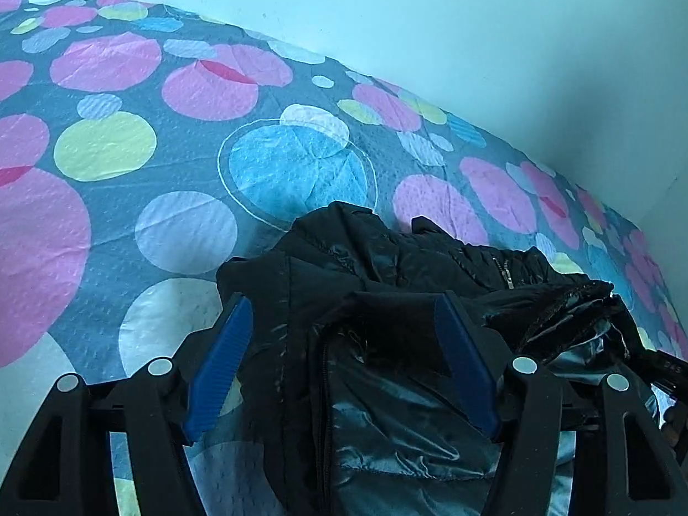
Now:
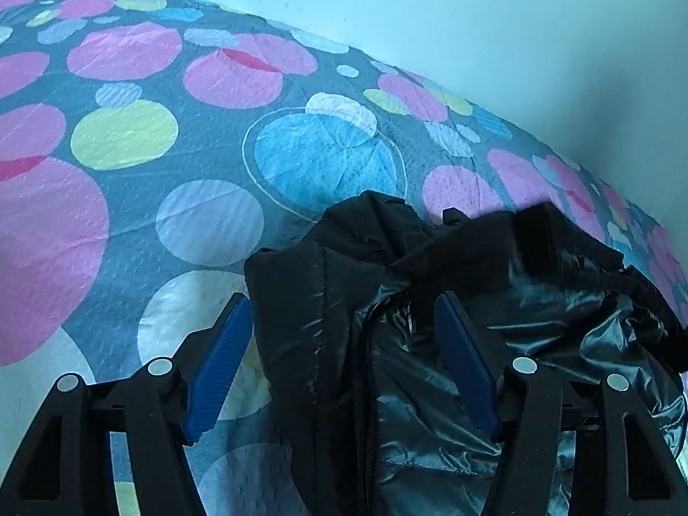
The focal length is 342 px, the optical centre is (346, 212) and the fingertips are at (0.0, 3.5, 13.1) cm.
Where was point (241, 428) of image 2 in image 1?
[216, 427]
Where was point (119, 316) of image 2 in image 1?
[102, 321]
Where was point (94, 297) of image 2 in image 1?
[78, 304]
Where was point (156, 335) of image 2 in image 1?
[136, 340]
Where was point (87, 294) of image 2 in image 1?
[72, 301]
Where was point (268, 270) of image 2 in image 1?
[239, 278]
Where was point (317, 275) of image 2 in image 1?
[283, 282]
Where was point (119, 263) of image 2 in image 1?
[101, 272]
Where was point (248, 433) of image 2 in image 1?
[223, 431]
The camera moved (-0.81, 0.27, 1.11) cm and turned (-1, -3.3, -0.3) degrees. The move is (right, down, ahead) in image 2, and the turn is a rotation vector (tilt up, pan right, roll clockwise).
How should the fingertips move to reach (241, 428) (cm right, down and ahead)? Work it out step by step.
Match in image 1: (216, 427)
Lens distortion: too large to triangulate
Depth ~ 13.8 cm
Right of the camera ~ -5.2 cm
Down from the camera ~ 10.7 cm
Offset = (right, down, depth) - fingertips = (-5.2, 10.7, 13.8) - (0.0, 3.5, 13.1) = (-5.2, 7.2, 0.7) cm
Would closing now pinch that exact spot? no
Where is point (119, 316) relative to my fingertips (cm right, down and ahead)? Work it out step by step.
Match in image 1: (102, 321)
Lens distortion: too large to triangulate
Depth ~ 14.8 cm
Right of the camera ~ -12.2 cm
Down from the camera ~ 5.6 cm
Offset = (right, down, depth) - fingertips = (-12.2, 5.6, 14.8) - (0.0, 3.5, 13.1) = (-12.2, 2.1, 1.7) cm
Would closing now pinch that exact spot? no
